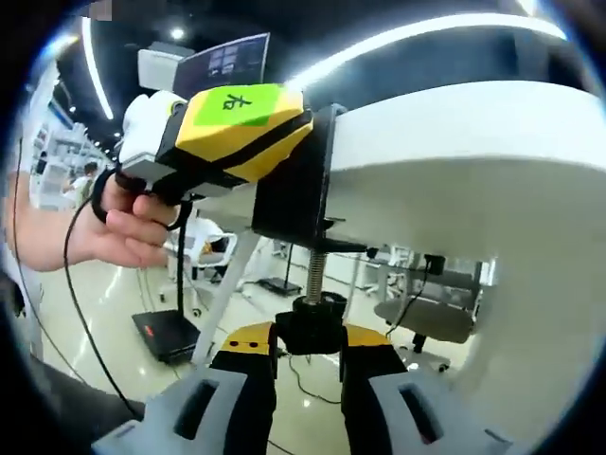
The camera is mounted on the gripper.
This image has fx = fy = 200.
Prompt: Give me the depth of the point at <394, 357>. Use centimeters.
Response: 6.6

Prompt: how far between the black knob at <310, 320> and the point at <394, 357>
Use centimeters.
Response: 4.5

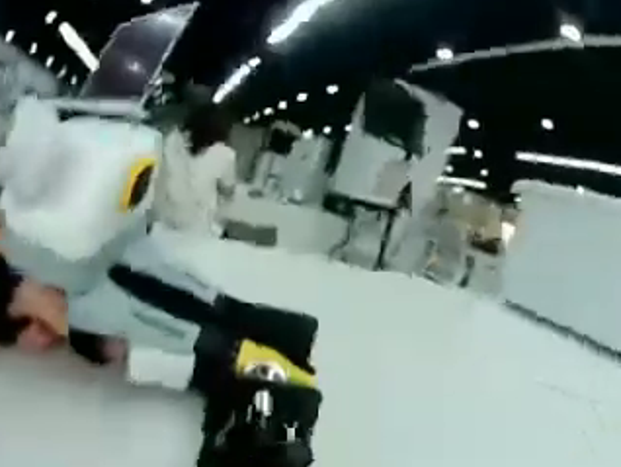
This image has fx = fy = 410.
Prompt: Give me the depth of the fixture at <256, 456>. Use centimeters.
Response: 11.5

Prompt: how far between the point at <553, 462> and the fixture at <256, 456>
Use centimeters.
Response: 20.3

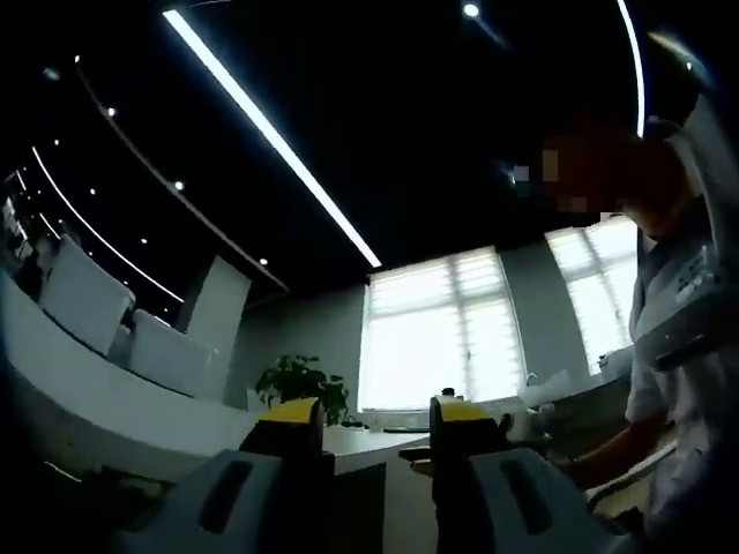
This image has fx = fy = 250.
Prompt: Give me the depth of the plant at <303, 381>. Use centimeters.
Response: 95.7

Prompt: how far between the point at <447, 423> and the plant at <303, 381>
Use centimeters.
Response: 102.0

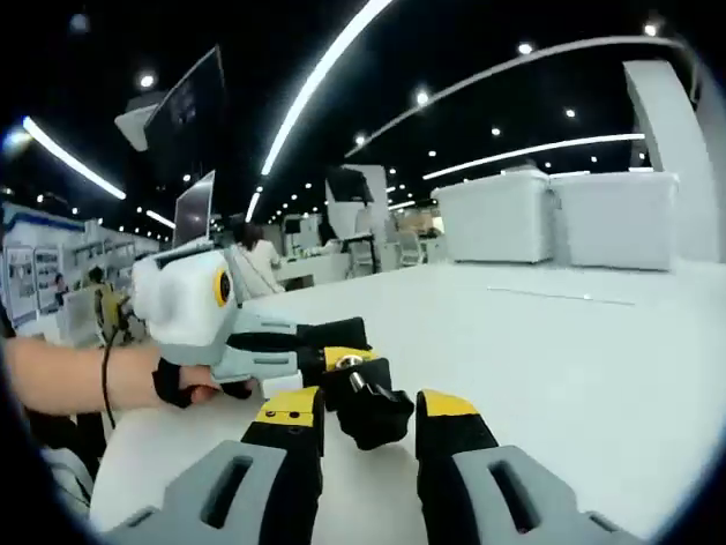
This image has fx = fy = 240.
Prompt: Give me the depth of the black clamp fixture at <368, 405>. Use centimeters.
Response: 9.7

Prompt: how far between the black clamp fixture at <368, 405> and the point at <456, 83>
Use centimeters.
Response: 331.3

